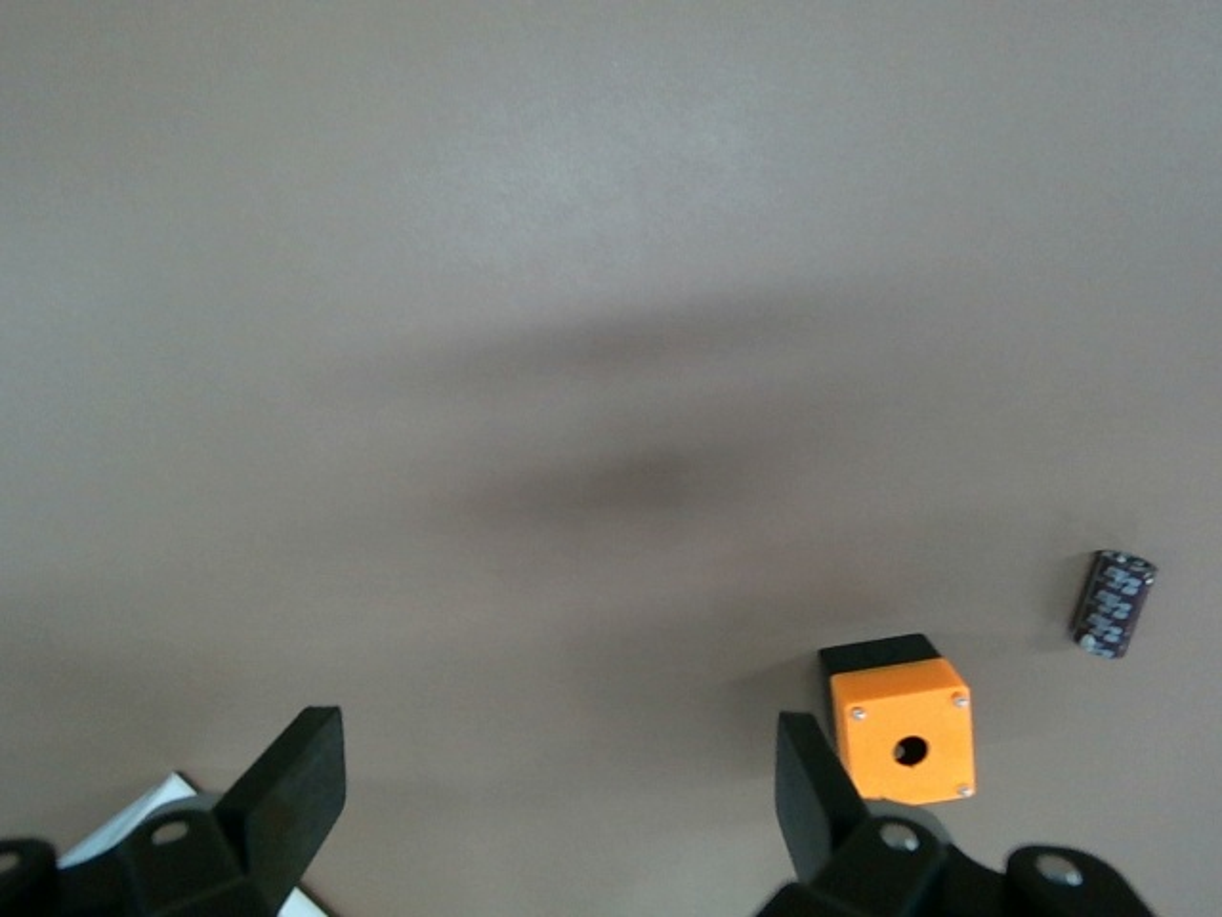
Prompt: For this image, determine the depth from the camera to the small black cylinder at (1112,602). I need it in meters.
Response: About 0.451 m.

